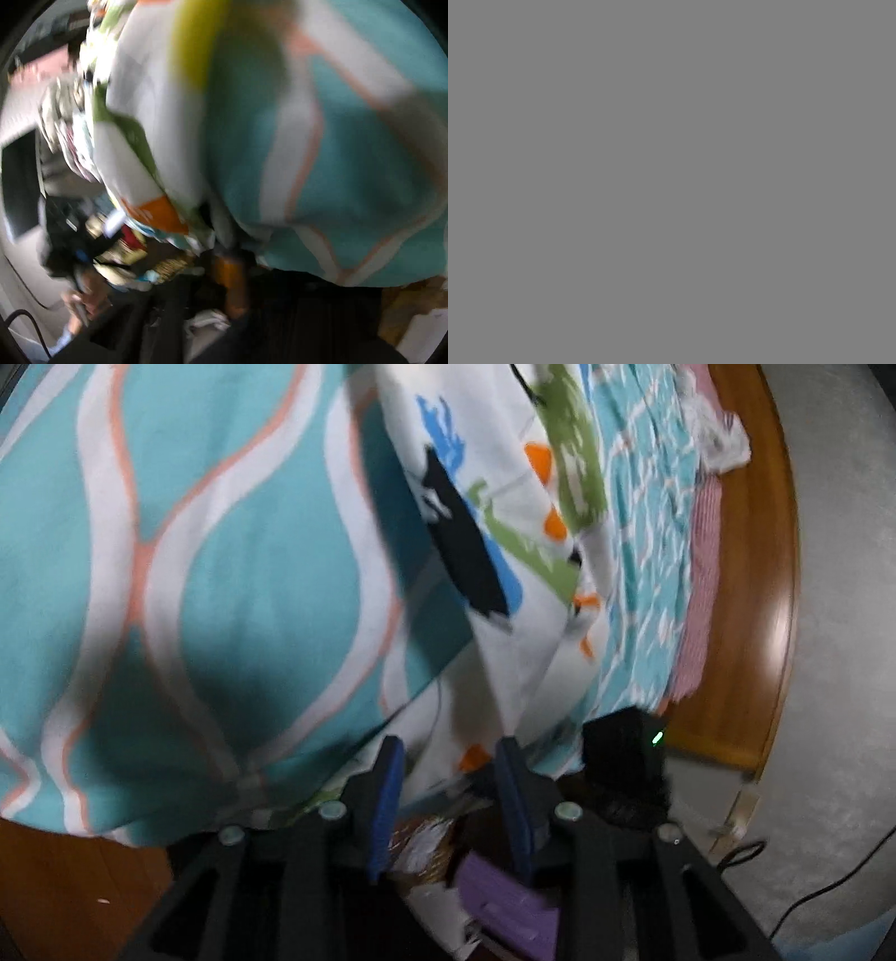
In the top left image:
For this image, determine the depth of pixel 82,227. 7.9 in.
